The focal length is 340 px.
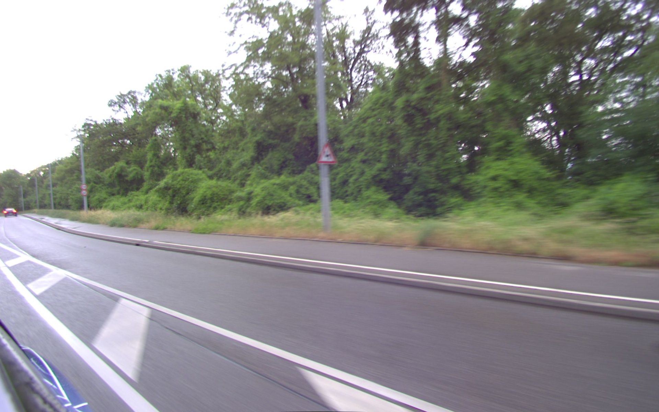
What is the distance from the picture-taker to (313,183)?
774 inches

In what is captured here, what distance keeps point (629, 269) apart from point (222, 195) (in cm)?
1847

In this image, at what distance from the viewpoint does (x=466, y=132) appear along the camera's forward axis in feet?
68.8

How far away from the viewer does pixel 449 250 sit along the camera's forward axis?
8666mm

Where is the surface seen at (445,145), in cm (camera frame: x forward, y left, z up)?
(1646, -584, 279)

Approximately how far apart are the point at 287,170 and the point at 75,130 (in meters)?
64.3

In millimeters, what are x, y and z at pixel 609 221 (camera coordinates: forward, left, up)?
(8461, -7051, -391)

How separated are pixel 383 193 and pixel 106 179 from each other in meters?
44.9

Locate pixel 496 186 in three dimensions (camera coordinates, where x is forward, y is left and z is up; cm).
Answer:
(1325, -666, 70)

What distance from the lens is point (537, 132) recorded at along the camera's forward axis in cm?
1879

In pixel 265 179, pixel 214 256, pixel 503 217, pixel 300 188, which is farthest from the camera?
pixel 265 179

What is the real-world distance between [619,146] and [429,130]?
7362 millimetres

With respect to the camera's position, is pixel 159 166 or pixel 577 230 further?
pixel 159 166

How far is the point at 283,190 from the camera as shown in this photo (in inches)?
722

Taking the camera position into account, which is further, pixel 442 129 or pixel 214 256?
pixel 442 129

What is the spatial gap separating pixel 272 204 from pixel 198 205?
17.9ft

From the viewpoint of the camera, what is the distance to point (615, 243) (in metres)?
7.81

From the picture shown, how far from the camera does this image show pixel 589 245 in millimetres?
7471

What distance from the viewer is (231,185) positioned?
72.0 ft

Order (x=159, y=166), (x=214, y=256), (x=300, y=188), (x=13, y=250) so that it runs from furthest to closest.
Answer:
(x=159, y=166)
(x=300, y=188)
(x=13, y=250)
(x=214, y=256)

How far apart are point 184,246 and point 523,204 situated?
1223 cm

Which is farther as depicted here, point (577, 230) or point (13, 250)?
point (13, 250)

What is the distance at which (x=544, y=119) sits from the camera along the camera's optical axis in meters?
17.9
